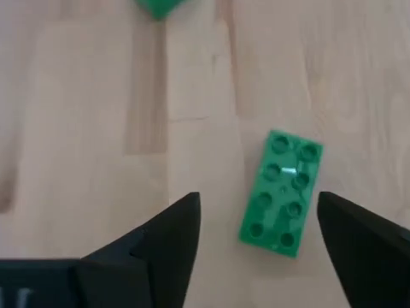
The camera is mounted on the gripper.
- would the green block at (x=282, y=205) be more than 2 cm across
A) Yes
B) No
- A
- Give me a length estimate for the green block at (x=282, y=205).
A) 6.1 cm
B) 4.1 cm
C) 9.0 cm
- A
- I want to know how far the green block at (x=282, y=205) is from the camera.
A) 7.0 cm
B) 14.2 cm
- B
